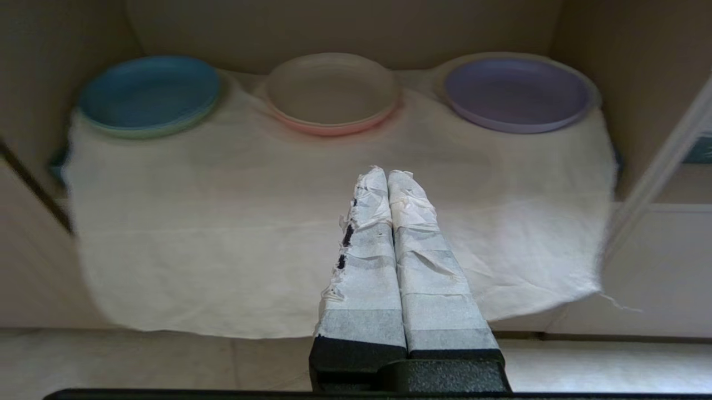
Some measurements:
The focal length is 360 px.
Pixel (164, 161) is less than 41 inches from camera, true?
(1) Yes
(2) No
1
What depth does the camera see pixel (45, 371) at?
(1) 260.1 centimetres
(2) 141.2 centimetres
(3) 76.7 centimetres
3
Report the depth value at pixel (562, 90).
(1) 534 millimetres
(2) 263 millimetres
1
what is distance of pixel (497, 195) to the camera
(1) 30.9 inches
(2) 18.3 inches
2
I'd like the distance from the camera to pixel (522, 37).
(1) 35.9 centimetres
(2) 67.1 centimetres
2
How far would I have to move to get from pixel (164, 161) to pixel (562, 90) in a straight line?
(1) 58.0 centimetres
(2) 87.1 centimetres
1
